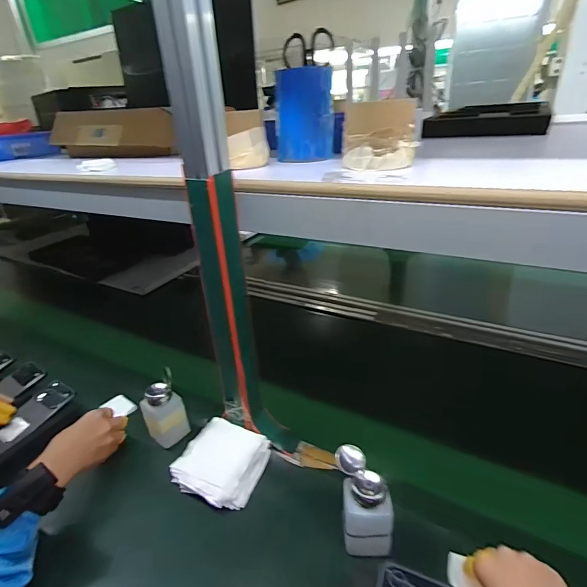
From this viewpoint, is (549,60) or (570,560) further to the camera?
(549,60)

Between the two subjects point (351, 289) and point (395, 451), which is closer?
point (395, 451)

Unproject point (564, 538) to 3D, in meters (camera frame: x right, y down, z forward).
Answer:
(0.475, 0.431, 0.681)

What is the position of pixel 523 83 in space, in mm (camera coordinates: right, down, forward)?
(1356, -1242, 2289)

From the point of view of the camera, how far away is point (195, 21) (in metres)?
0.370

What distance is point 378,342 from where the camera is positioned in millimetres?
900

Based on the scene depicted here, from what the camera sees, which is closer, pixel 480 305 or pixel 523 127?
pixel 523 127

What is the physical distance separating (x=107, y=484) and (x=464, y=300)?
1420 mm

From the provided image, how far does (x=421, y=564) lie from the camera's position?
17.76 inches

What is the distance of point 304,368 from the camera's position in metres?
0.884

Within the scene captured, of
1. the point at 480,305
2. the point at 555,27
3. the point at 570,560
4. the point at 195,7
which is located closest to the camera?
the point at 195,7

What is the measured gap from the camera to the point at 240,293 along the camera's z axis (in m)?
0.509

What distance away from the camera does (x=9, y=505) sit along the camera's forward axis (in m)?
0.413

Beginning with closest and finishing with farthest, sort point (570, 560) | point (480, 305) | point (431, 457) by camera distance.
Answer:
1. point (570, 560)
2. point (431, 457)
3. point (480, 305)

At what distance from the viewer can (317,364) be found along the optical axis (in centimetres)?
89.2

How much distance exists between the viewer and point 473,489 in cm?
79.0

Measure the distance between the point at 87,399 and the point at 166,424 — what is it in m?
0.204

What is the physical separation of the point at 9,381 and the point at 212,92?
0.681m

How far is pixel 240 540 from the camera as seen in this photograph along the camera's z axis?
0.581m

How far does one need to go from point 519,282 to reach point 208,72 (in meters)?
1.399

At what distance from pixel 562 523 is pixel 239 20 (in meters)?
1.290

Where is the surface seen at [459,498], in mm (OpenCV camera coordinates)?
(344, 427, 795)

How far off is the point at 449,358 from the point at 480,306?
791mm
